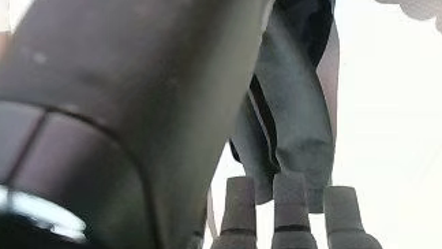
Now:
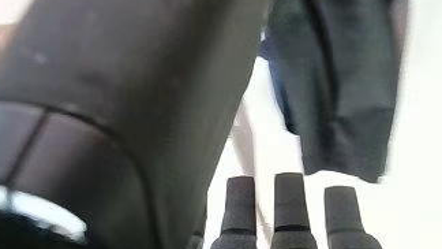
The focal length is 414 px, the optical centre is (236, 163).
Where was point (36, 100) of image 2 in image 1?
on the gripper
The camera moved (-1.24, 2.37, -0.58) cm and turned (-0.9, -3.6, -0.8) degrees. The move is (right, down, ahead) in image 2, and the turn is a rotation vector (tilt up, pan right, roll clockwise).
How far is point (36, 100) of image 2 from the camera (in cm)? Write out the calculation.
Same point in image 1: it moves with the camera, so can't triangulate
Depth by eye ≈ 5.2 cm
